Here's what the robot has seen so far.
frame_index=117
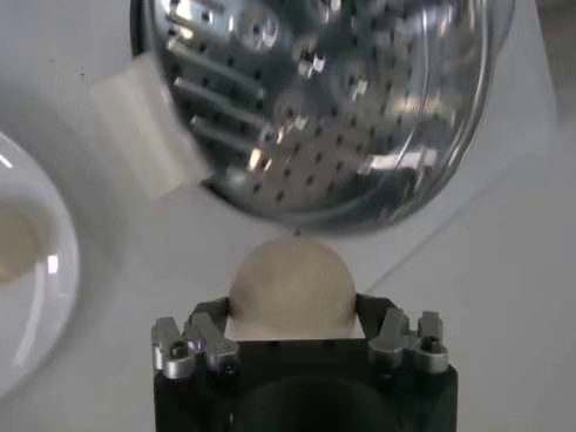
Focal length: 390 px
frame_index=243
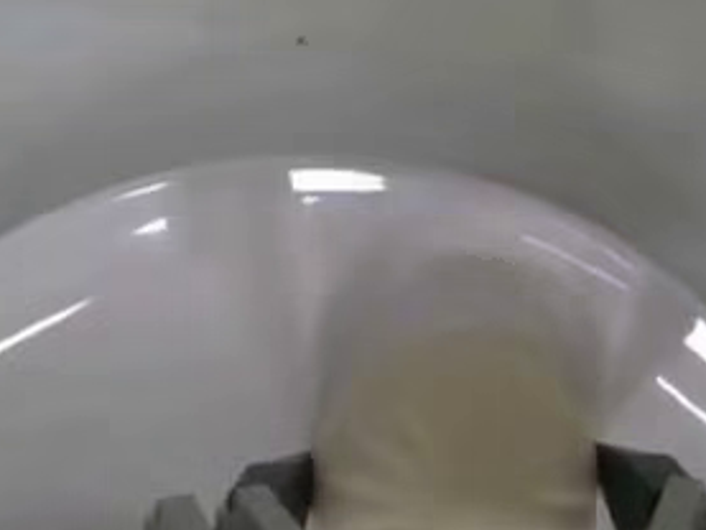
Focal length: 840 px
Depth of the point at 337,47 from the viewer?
0.256 meters.

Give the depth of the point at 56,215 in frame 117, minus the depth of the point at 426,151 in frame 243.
0.120 meters.

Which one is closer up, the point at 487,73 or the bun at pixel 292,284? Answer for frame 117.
The bun at pixel 292,284.

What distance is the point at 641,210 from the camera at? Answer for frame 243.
0.252 meters.

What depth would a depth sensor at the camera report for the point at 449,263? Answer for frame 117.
0.641 meters.

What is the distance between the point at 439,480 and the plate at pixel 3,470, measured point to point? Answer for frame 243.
0.115 meters.

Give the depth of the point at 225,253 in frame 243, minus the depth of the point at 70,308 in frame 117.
-0.161 meters.

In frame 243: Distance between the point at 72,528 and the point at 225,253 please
0.084 meters.

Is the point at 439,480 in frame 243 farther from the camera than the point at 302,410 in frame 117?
Yes.

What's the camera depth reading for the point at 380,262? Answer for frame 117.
0.596 meters.

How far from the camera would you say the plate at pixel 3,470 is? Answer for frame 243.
0.228 meters.

